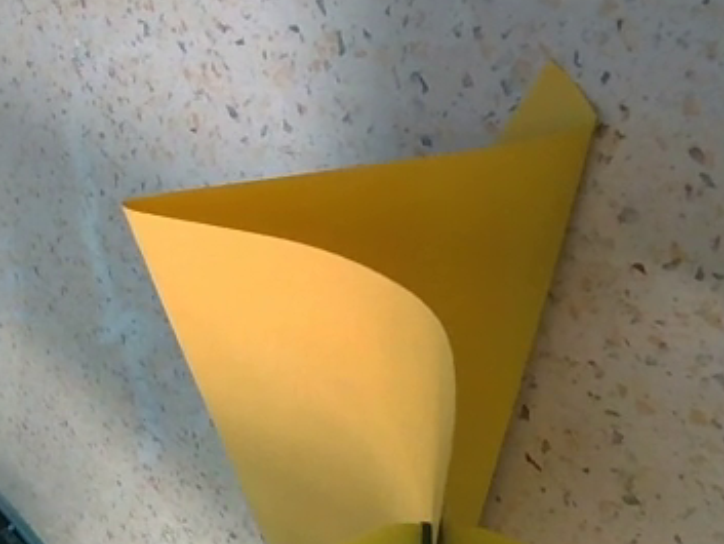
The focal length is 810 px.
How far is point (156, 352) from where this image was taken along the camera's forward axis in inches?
10.58

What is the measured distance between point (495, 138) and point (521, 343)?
0.04 metres

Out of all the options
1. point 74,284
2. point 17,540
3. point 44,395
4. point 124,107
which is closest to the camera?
point 124,107

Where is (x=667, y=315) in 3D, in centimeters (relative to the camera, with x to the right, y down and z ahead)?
(4.7, 0.7, 11.9)

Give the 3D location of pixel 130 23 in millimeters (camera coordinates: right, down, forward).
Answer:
(-61, -66, 217)

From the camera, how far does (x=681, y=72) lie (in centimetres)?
10.6

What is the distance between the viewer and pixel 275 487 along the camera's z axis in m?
0.16

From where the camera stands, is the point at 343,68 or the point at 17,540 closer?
the point at 343,68

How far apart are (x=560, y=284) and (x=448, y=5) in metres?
0.05

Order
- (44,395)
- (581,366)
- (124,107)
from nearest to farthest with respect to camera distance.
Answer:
(581,366) → (124,107) → (44,395)

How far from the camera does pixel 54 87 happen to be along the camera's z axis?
26.8 cm

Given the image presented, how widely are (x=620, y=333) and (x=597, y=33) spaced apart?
4.7 cm

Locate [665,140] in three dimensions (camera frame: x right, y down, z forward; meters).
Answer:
(0.043, -0.019, 0.111)

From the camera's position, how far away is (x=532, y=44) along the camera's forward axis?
0.12 meters

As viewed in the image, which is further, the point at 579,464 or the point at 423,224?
the point at 579,464

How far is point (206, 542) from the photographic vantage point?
286 mm

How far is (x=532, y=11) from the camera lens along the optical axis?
122 millimetres

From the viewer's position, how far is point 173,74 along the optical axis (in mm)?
208

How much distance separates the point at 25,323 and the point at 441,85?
11.31 inches

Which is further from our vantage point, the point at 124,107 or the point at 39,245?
the point at 39,245

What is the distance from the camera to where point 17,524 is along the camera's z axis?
1.683 feet

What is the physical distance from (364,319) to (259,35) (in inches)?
3.35

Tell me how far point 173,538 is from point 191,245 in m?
0.21
